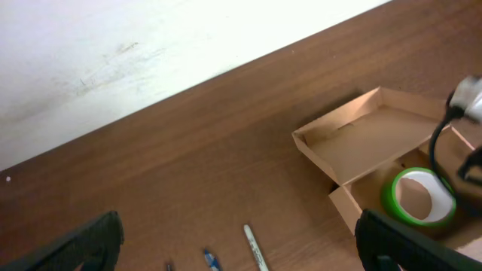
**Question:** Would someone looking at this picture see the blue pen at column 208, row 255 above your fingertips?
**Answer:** no

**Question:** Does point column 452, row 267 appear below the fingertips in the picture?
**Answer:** yes

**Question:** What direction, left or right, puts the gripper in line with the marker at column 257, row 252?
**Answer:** right

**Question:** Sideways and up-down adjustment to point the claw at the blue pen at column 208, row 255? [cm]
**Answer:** 6.0 cm left; 31.2 cm down

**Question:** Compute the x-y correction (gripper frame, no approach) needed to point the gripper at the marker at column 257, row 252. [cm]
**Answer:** 2.7 cm right; 29.9 cm down

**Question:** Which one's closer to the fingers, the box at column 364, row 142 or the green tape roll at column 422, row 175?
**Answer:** the box

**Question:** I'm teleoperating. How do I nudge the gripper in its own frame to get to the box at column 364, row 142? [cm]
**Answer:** 20.4 cm right; 11.7 cm down; 29.0 cm forward

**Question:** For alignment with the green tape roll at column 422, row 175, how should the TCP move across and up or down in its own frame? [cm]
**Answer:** 30.4 cm right; 16.7 cm down

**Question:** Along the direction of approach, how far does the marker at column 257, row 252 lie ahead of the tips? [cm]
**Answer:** 22.2 cm

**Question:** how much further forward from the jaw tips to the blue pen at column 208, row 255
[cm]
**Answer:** 22.6 cm

